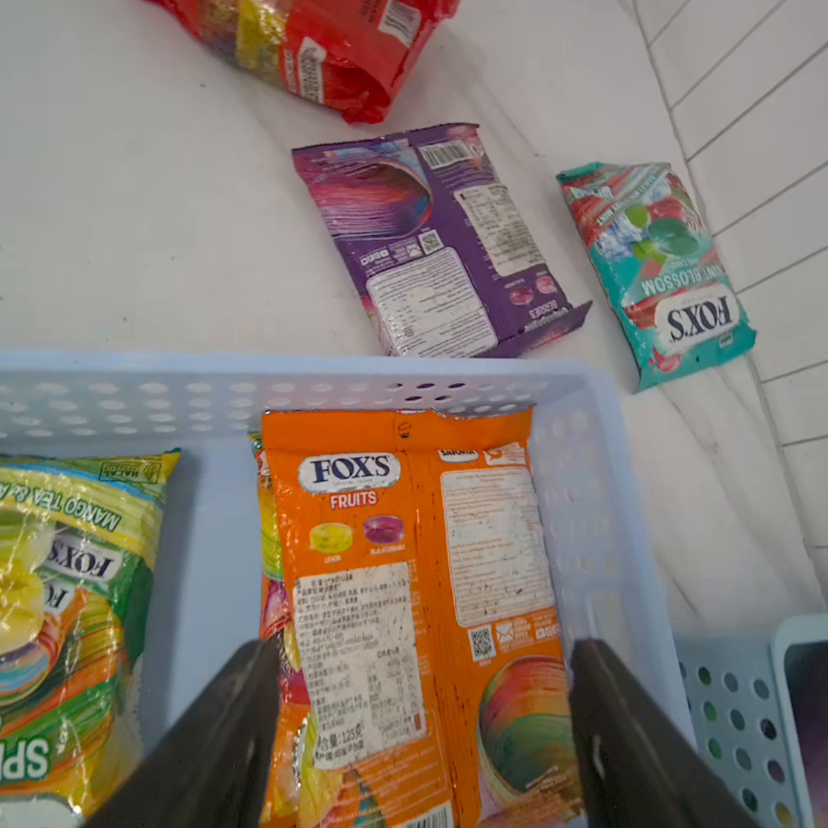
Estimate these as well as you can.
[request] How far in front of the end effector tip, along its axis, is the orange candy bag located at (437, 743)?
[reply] 5 cm
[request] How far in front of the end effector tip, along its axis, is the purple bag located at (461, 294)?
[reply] 22 cm
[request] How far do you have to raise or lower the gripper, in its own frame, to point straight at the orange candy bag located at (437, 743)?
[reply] down 12 cm
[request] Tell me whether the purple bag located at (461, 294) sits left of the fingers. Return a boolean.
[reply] false
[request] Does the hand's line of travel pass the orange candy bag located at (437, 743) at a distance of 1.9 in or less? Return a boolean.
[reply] false
